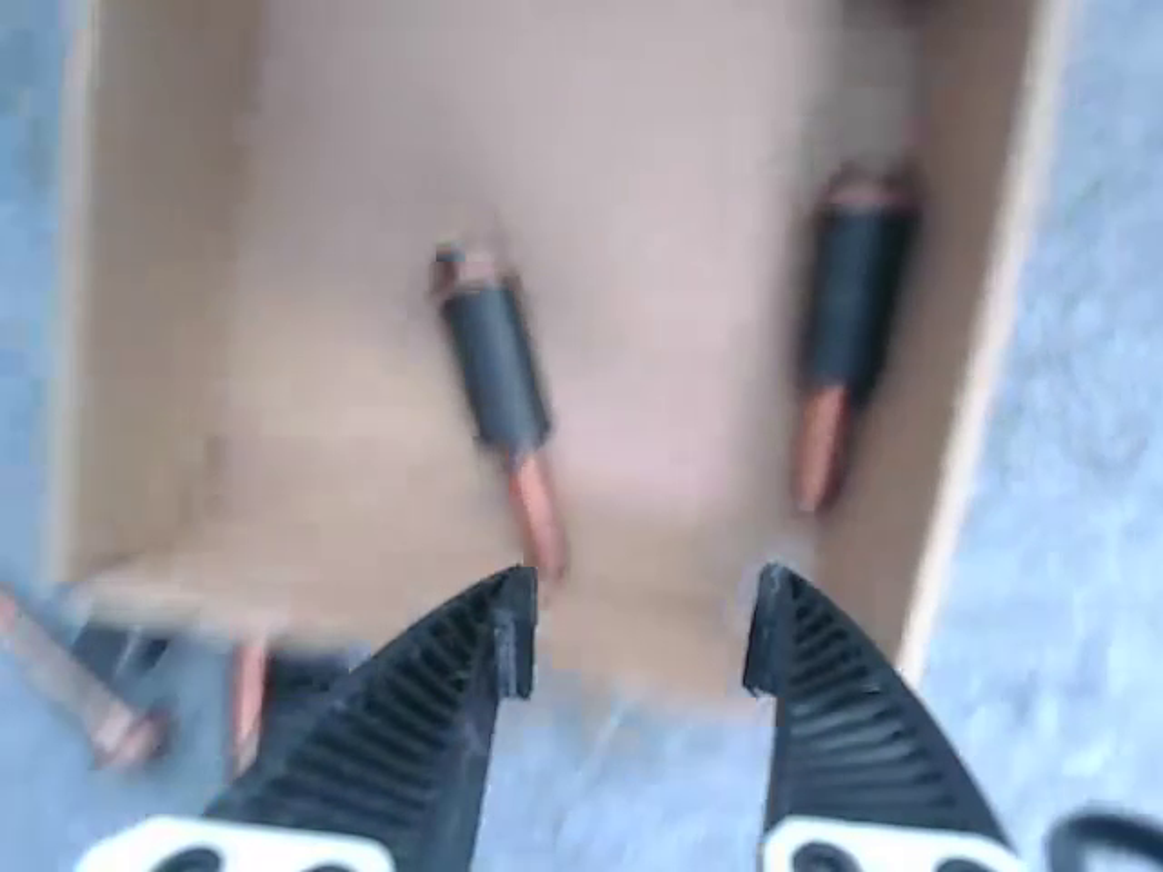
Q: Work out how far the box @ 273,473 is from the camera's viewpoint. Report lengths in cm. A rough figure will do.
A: 19 centimetres
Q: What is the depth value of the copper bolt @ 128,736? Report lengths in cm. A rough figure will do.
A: 19 centimetres
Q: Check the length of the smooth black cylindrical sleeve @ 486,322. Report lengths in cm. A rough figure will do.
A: 3 centimetres
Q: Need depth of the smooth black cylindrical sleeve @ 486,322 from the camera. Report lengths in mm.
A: 168 millimetres
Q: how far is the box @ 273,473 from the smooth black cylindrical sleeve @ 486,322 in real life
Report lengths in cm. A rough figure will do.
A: 6 centimetres
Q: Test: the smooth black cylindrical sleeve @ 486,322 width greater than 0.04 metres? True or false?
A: false
